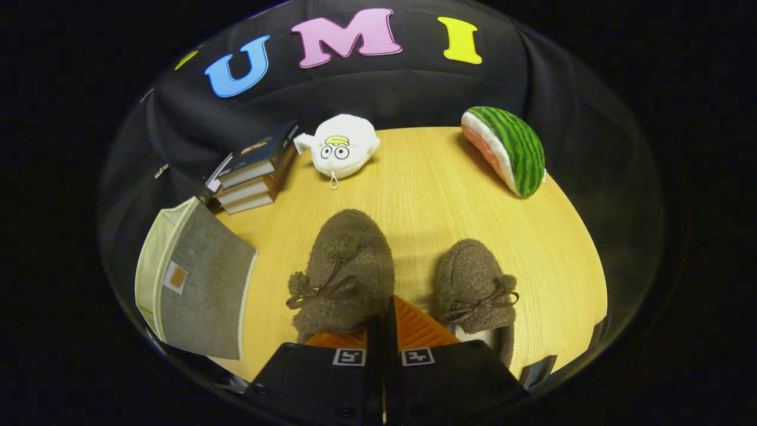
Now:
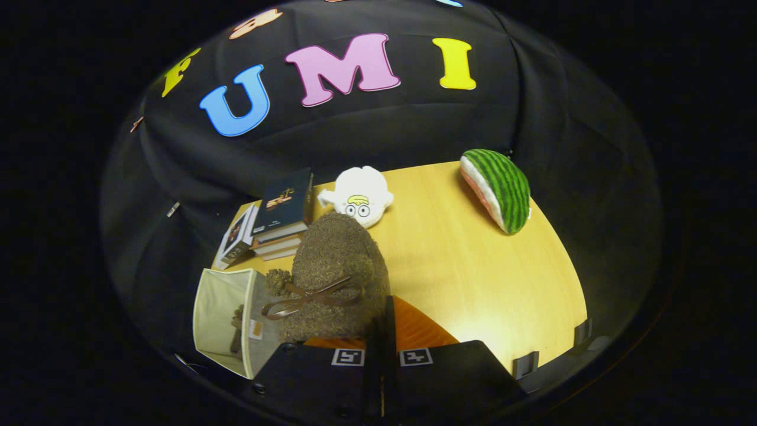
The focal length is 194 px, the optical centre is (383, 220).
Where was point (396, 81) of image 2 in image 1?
[398, 48]
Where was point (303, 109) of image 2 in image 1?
[299, 70]
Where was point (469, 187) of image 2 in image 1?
[471, 145]
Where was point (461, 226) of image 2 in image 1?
[461, 182]
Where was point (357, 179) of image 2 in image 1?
[341, 125]
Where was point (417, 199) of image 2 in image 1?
[410, 154]
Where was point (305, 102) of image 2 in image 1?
[302, 63]
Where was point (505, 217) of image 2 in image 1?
[517, 171]
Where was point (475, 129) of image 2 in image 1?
[480, 101]
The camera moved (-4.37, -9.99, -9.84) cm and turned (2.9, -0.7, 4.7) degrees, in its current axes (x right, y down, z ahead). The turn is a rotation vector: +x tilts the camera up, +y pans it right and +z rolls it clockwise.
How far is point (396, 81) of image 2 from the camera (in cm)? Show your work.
In image 1: (398, 48)
Lens distortion: too large to triangulate
Depth by eye ≈ 51.9 cm
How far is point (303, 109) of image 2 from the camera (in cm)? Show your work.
In image 1: (299, 70)
Lens distortion: too large to triangulate
Depth by eye ≈ 55.0 cm
